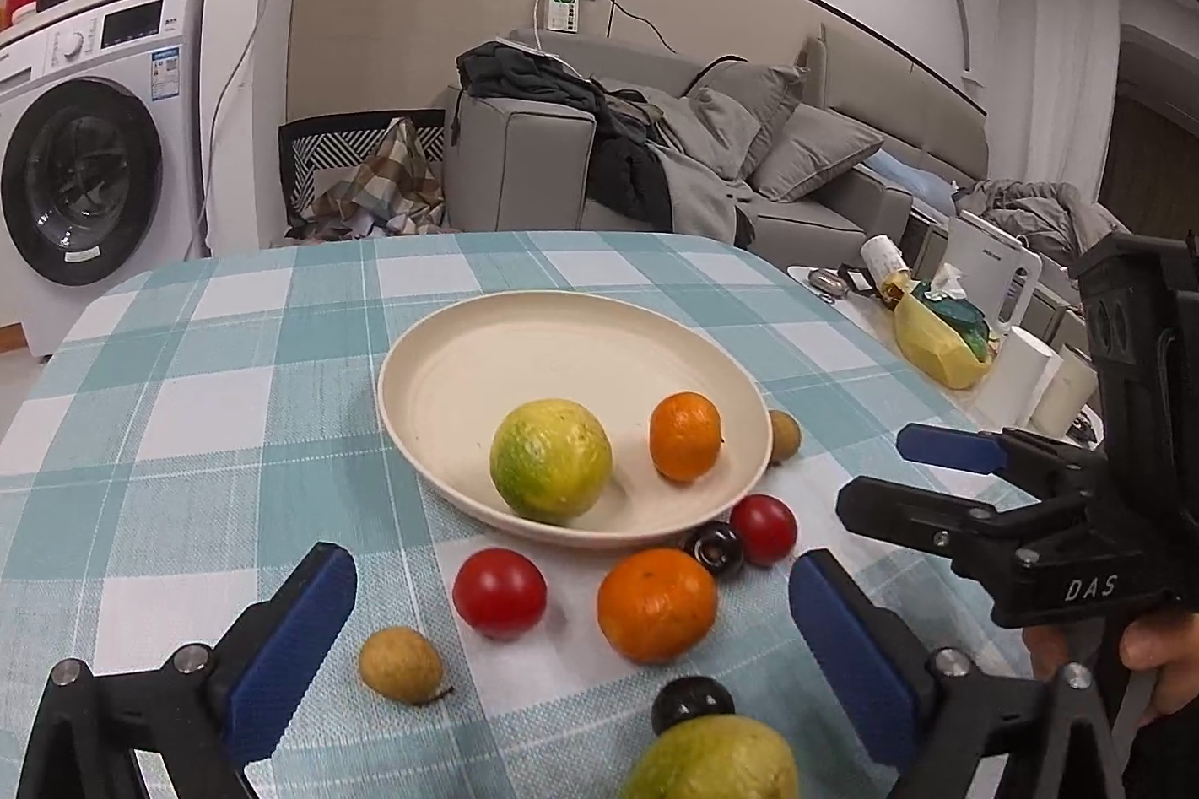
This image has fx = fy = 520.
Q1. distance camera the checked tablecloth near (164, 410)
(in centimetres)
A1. about 22.5 centimetres

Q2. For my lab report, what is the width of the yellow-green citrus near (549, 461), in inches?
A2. about 1.8 inches

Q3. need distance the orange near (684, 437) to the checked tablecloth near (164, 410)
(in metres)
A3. about 0.277 metres

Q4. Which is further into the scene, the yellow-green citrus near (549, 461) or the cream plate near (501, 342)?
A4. the cream plate

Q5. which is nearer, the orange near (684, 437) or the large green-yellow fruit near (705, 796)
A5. the large green-yellow fruit

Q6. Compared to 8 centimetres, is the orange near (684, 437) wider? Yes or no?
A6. no

